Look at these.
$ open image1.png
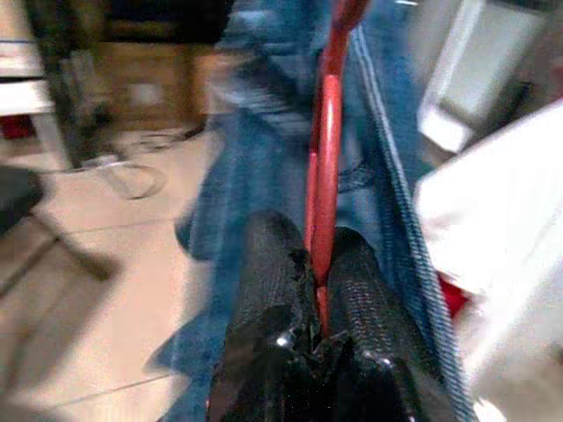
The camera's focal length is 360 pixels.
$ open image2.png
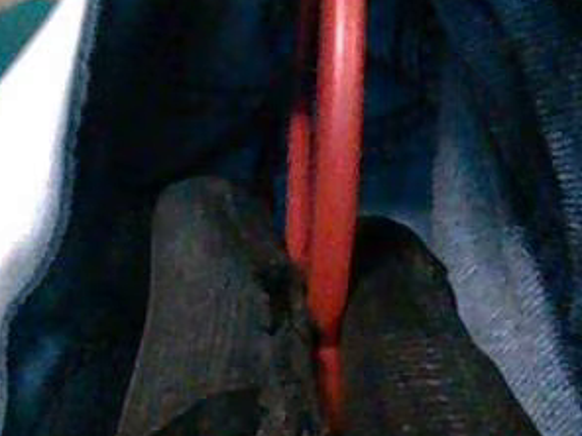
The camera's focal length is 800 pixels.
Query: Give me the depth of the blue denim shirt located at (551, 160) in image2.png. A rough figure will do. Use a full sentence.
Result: Seen from the camera, the blue denim shirt located at (551, 160) in image2.png lies at a depth of 9cm.
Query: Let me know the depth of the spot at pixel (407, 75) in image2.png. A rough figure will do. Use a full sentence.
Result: The z-distance from the camera to the spot at pixel (407, 75) in image2.png is 12cm.
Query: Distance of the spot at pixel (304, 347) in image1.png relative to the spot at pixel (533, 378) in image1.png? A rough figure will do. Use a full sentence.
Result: Taking depth into account, the spot at pixel (533, 378) in image1.png and the spot at pixel (304, 347) in image1.png are 113cm apart.
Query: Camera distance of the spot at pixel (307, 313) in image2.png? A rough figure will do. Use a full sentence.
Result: The distance between the camera and the spot at pixel (307, 313) in image2.png comes out to 7cm.
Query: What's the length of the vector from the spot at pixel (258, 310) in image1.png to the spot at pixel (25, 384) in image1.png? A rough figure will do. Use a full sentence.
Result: The 3D distance between the spot at pixel (258, 310) in image1.png and the spot at pixel (25, 384) in image1.png comes to 99cm.
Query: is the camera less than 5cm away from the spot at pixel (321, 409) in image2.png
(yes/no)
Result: No.
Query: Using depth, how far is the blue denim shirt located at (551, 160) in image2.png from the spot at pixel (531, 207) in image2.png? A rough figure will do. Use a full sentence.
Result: Going straight from the blue denim shirt located at (551, 160) in image2.png to the spot at pixel (531, 207) in image2.png covers 1cm.
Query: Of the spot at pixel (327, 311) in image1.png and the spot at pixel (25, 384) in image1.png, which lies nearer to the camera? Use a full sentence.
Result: Comparing how far the spot at pixel (327, 311) in image1.png and the spot at pixel (25, 384) in image1.png are from the camera, the nearer is the spot at pixel (327, 311) in image1.png.
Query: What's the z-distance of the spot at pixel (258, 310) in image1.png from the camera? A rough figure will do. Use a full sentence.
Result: The photo places the spot at pixel (258, 310) in image1.png at a depth of 6cm.
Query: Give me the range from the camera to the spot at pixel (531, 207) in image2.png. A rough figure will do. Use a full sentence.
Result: The distance between the camera and the spot at pixel (531, 207) in image2.png comes out to 10cm.
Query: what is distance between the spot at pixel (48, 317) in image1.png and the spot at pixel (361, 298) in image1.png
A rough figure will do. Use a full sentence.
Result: The distance separating the spot at pixel (48, 317) in image1.png and the spot at pixel (361, 298) in image1.png is roughly 103cm.
